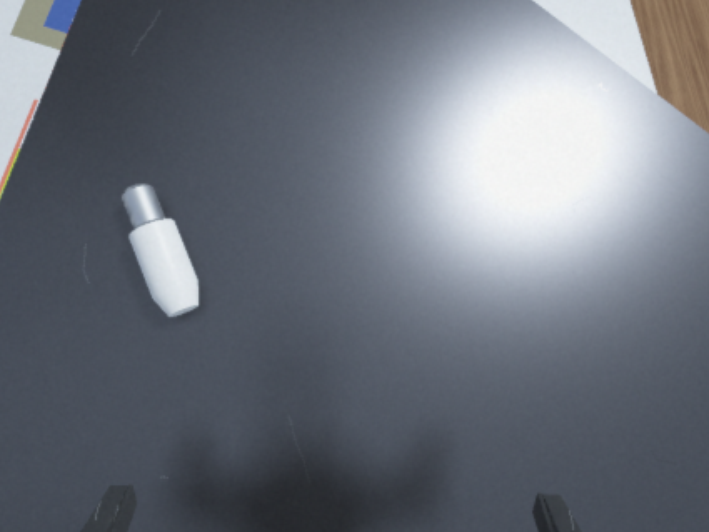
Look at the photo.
The left-right offset of the plug @ [160, 252] with respect to the end effector is 2.1 in to the left.
From the current fingertip position, the spot at [40, 322] is reached by moving 3.6 in to the left, 0.1 in up and 2.4 in forward.
The photo places the spot at [40, 372] at a depth of 7.2 in.
